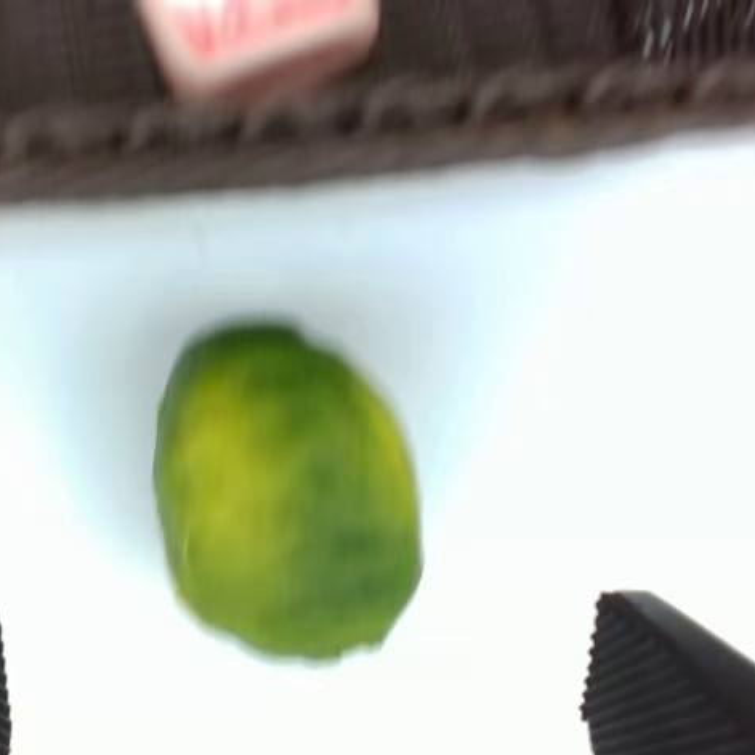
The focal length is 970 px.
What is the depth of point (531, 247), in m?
0.261
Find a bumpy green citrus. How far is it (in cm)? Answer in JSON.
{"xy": [286, 484], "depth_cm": 19.6}
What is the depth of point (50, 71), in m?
0.245
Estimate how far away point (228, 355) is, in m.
0.213
